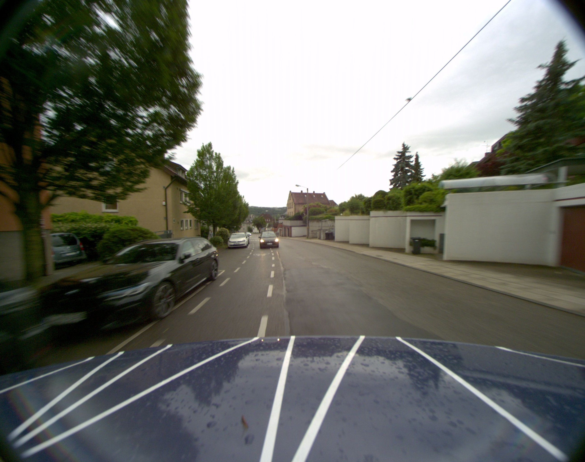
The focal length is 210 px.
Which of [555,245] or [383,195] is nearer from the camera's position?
[555,245]

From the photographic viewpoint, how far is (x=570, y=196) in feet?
21.7

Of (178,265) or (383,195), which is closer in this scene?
(178,265)

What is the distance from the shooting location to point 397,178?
32.4 metres

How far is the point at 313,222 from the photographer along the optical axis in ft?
106

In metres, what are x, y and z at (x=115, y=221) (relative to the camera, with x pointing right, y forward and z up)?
(-11.16, 12.87, 0.72)

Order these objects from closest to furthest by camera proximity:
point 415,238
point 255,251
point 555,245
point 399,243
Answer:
point 555,245 → point 415,238 → point 399,243 → point 255,251

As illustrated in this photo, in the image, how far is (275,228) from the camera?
71.6 m

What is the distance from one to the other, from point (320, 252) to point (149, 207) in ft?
49.5

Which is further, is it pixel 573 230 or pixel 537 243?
pixel 537 243

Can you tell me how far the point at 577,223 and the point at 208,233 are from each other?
34486 mm

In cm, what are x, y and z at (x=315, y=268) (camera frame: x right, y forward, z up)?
(91, 841, -142)

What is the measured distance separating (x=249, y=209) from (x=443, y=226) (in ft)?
92.0

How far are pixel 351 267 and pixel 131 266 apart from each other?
285 inches

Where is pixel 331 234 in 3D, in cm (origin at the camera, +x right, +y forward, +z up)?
(483, 2621, -15)

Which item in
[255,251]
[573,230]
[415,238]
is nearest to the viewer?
[573,230]

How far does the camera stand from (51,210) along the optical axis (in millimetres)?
4809

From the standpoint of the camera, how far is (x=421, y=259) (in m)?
9.32

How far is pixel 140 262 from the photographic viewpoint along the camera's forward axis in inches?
220

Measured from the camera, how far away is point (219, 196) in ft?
58.6

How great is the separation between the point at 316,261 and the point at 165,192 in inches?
595

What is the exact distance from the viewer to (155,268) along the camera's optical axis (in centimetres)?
449

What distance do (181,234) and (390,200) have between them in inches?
756
